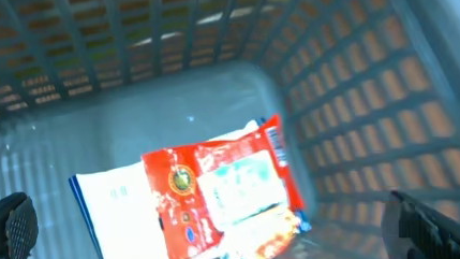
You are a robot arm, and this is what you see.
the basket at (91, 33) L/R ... left
